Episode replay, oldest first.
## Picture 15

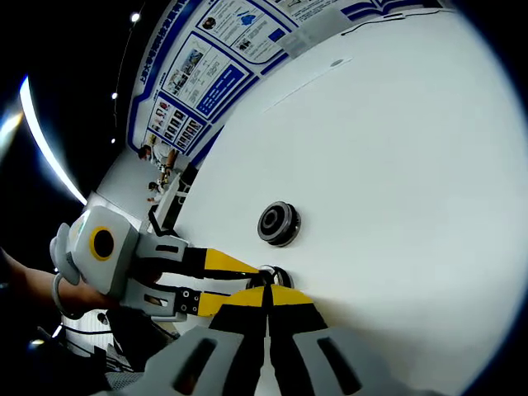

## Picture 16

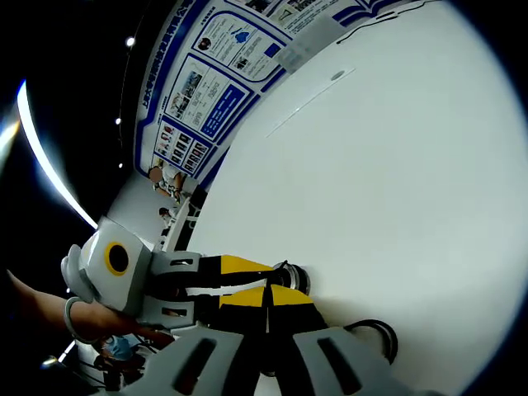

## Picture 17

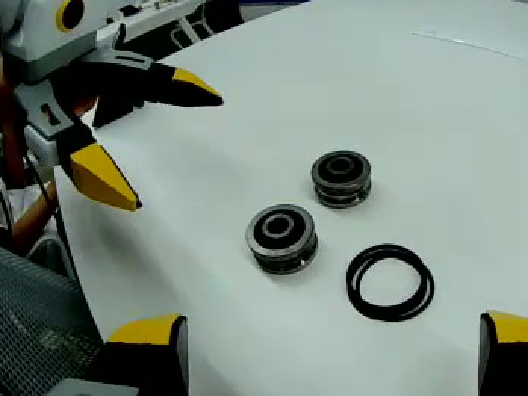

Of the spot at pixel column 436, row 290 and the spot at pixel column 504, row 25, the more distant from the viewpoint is the spot at pixel column 504, row 25.
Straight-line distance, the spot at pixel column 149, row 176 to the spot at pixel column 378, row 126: 0.228 m.
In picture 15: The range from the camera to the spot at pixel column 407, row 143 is 0.111 m.
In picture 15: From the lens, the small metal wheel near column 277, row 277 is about 0.131 m away.
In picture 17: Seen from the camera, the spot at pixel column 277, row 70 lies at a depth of 0.431 m.
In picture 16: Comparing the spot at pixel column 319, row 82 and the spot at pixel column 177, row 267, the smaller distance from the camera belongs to the spot at pixel column 177, row 267.
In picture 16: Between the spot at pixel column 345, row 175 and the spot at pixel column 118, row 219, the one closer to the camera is the spot at pixel column 345, row 175.
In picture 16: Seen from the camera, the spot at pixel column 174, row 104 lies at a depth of 2.087 m.
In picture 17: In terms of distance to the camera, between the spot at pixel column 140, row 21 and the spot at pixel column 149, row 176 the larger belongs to the spot at pixel column 140, row 21.
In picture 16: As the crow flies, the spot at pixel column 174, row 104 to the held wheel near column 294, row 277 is 2.899 m.
